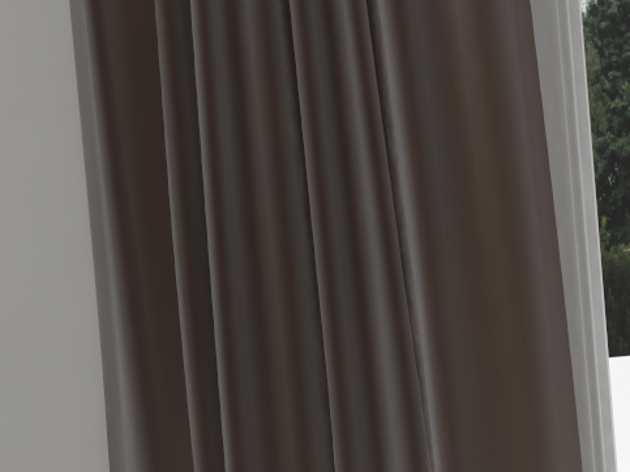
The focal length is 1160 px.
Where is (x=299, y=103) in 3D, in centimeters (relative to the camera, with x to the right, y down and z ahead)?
(-2, -14, 121)

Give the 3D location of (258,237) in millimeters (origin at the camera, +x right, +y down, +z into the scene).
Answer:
(-57, 3, 1194)

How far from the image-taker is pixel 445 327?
3.80 feet

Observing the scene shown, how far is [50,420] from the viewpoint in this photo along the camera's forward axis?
135cm

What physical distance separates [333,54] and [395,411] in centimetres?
37

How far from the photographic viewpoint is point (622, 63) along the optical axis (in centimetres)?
162

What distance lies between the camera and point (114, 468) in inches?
51.4

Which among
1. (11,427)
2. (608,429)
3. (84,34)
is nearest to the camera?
(84,34)

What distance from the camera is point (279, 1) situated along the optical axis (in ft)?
3.94

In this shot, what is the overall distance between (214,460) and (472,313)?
312 mm

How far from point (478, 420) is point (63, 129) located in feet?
1.87

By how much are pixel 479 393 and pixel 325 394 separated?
0.54ft

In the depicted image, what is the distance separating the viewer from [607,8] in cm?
162

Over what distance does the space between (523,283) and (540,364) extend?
3.3 inches

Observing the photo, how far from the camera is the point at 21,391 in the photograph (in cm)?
135

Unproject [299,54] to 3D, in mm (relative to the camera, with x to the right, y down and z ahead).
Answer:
(-15, -179, 1164)

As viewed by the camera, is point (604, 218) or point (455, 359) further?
point (604, 218)

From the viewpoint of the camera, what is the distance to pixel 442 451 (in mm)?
1158

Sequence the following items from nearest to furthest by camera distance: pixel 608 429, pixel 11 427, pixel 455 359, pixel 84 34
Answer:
pixel 455 359
pixel 84 34
pixel 11 427
pixel 608 429

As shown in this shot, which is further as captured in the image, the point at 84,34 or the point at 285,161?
the point at 84,34

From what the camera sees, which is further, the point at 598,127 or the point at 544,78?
the point at 598,127

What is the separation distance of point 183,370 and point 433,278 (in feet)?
0.94

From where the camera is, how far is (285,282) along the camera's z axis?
1.18 meters
